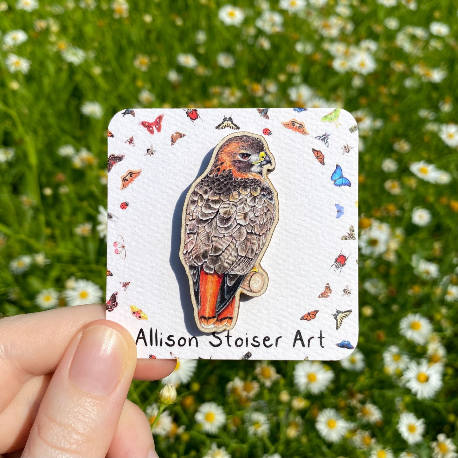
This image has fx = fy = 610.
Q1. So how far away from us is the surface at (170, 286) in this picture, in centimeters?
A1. 15.4 cm

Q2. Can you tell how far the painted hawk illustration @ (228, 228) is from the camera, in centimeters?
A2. 14.9 cm

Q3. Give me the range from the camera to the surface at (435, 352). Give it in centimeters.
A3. 19.8 cm

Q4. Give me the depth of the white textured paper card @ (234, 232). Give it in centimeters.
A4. 14.9 cm

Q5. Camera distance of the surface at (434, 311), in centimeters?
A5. 20.5 cm

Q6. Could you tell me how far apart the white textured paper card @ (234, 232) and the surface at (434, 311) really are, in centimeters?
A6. 9.2 cm

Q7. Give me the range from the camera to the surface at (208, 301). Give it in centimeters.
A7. 14.8 cm

